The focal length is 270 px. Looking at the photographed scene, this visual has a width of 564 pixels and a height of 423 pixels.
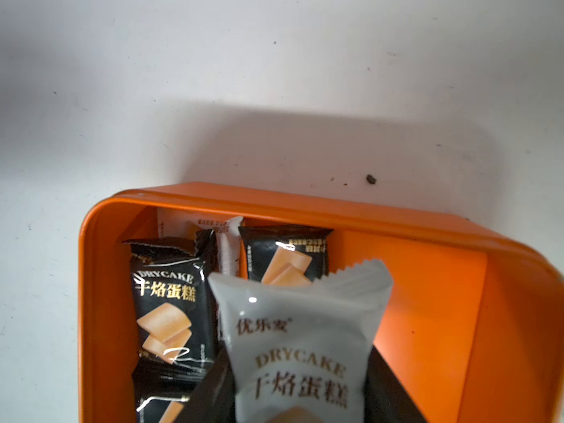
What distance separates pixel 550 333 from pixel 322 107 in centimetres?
12.9

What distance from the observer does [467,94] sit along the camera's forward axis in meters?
0.13

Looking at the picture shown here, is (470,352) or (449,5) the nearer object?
(449,5)

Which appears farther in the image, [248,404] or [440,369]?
[440,369]

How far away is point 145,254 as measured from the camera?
0.446 feet

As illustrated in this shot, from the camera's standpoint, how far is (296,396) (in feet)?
0.22

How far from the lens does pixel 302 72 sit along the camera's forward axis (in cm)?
14.2

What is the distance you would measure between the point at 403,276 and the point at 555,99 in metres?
0.11

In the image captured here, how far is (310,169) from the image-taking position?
0.15 metres

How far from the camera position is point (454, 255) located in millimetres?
140

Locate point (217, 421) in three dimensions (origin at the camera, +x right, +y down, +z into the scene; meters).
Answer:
(-0.016, 0.049, 0.071)

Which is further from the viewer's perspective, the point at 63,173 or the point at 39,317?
the point at 39,317

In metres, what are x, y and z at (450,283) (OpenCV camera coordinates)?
(0.091, 0.036, 0.143)

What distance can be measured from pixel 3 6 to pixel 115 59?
7.9 cm

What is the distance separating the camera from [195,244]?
0.13 metres

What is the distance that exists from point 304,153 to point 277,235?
1.75 inches

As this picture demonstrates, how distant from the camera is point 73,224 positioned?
182mm
